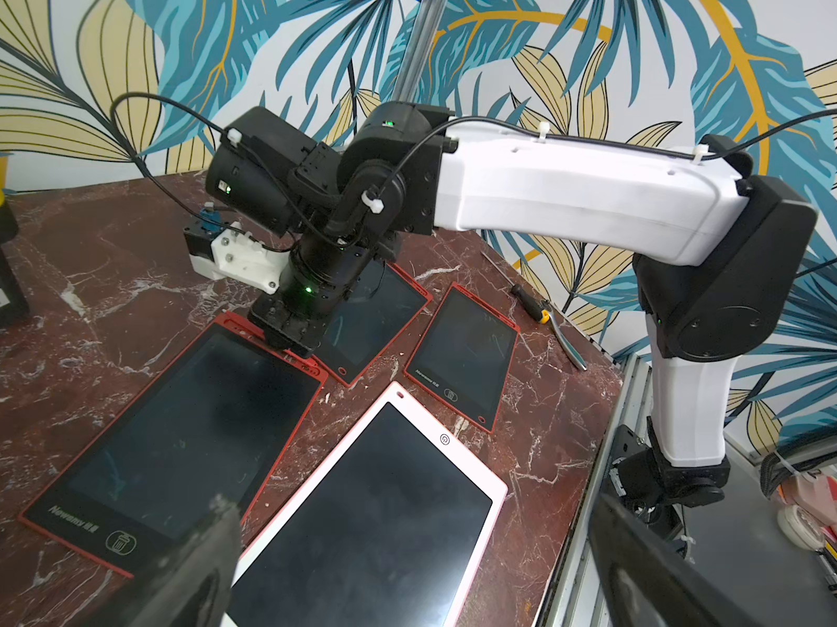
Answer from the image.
Check whether the red-framed tablet at column 462, row 358 sits less than 29 centimeters away from the jaw tips. Answer yes or no.
no

